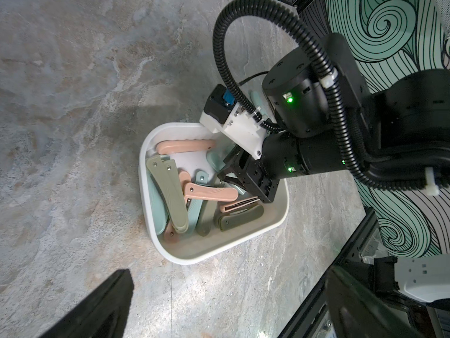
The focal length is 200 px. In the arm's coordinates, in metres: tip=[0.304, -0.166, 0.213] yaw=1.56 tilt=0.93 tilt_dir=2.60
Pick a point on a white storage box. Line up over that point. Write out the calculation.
White storage box: at (194, 247)
Going straight down, the gripper lands at: (138, 246)
Offset right in the picture ≈ 0.067 m
Offset up in the picture ≈ -0.002 m
Picture right, in the arm's axes = (cos(yaw), sin(yaw)) = (cos(1.56), sin(1.56)) = (0.011, 1.000)
Picture up, in the arm's axes = (-sin(yaw), cos(yaw)) = (-1.000, 0.011)
Move = offset right × picture right + offset up × picture up = 0.067 × (0.011, 1.000) + (-0.002) × (-1.000, 0.011) = (0.003, 0.067) m
New position = tip + move = (0.304, -0.166) + (0.003, 0.067) = (0.307, -0.099) m
Length of the move = √(0.003² + 0.067²) = 0.067 m
Lined up to begin with (within 0.02 m)? 0.067 ≥ 0.02, so no
